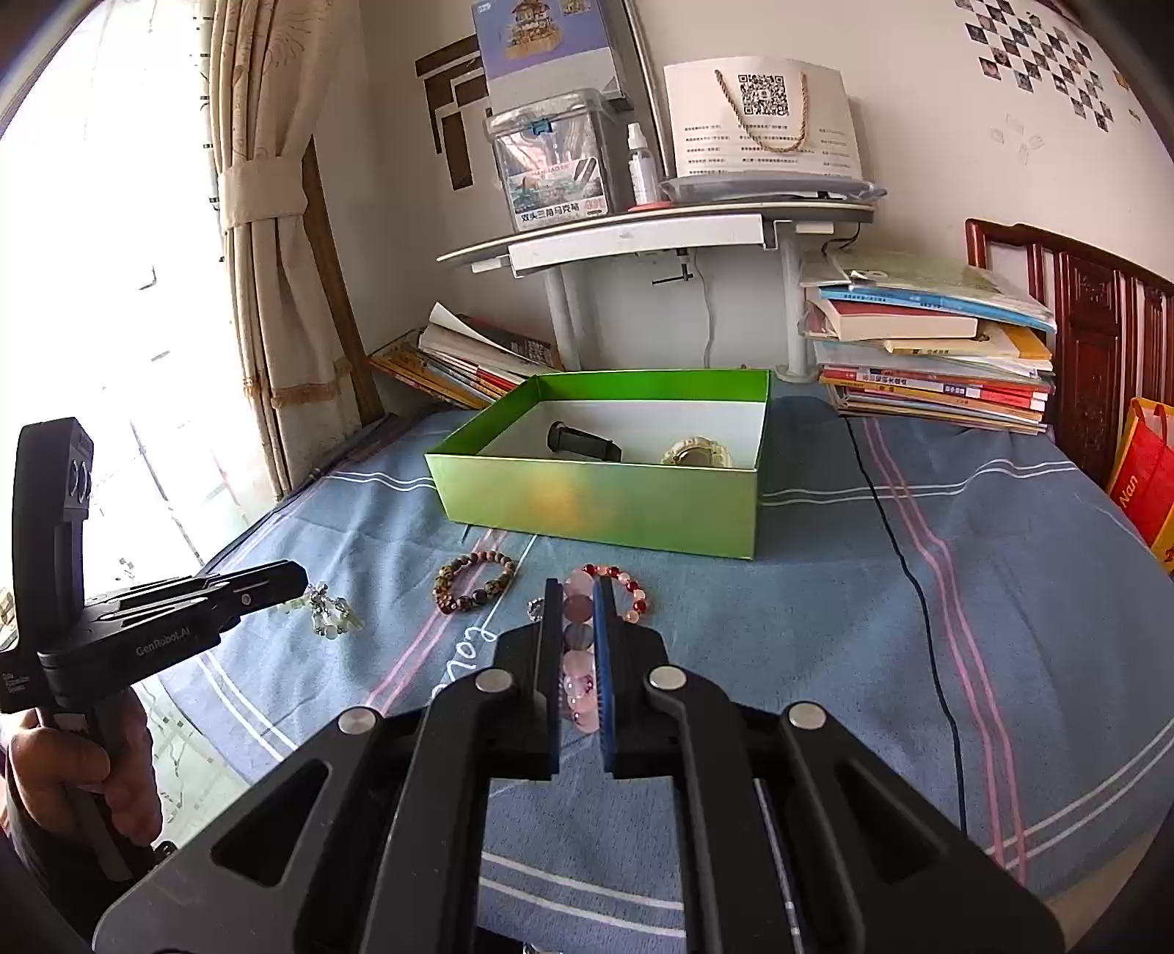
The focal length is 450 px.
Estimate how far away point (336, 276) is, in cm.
57.0
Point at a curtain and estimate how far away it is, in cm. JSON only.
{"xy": [271, 258], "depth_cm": 43.5}
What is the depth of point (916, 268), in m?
0.379
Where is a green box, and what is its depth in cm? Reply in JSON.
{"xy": [601, 506], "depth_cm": 32.7}
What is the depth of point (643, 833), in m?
0.155
